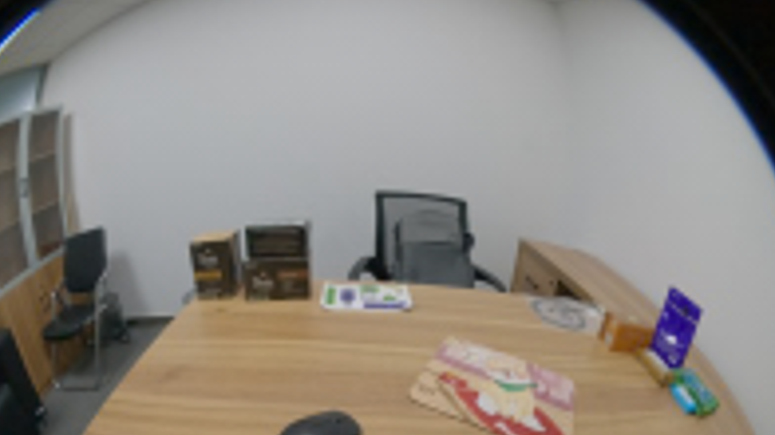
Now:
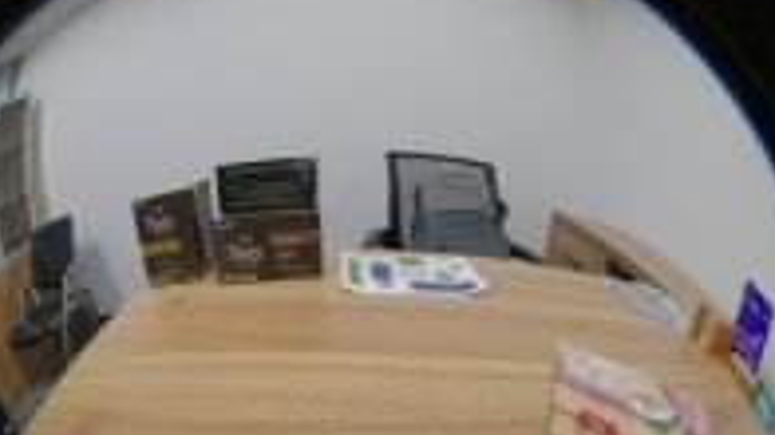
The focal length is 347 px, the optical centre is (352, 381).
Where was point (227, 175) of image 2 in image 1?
[252, 232]
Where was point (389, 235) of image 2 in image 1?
[374, 262]
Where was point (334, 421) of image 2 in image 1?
[305, 370]
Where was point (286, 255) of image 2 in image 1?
[288, 284]
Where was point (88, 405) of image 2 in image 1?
[171, 363]
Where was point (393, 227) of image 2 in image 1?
[378, 255]
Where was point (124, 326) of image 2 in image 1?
[188, 322]
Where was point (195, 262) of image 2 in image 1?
[230, 286]
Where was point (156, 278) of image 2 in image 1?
[203, 294]
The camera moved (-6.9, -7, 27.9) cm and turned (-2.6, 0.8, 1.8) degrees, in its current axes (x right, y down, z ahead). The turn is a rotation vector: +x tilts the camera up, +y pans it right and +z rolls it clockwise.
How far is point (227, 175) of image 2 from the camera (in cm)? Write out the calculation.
In image 1: (252, 232)
Lens distortion: too large to triangulate
Estimated depth ≈ 36.3 cm
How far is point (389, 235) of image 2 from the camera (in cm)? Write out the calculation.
In image 1: (374, 262)
Lens distortion: too large to triangulate
Estimated depth ≈ 112.1 cm
